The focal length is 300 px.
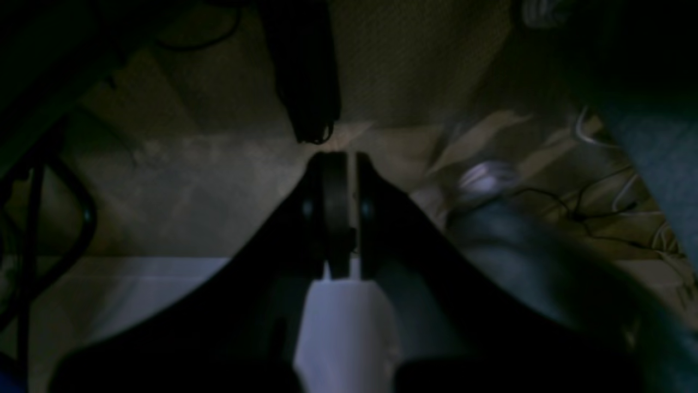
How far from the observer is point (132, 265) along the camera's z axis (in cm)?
115.1
